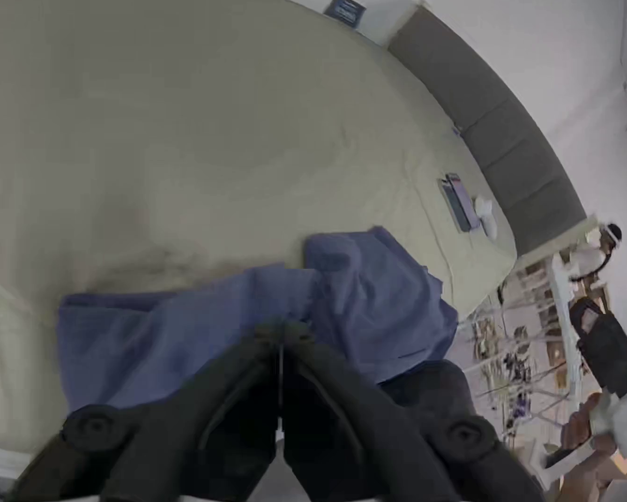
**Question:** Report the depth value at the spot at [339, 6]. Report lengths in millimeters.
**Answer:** 826 millimeters

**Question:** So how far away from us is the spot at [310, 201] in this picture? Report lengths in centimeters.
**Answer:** 32.4 centimeters

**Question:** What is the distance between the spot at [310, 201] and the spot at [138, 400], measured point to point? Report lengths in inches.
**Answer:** 10.8 inches

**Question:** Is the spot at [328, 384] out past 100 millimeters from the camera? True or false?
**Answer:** False

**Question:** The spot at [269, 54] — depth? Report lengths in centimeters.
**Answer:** 41.7 centimeters

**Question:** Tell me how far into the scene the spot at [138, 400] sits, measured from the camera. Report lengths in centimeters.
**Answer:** 13.3 centimeters

